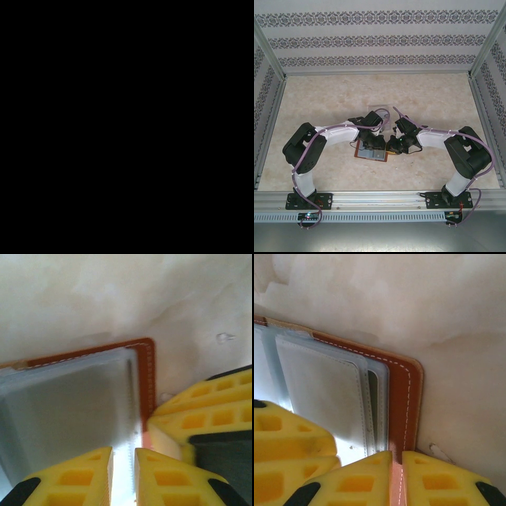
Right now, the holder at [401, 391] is 3.4 cm from the gripper tips.
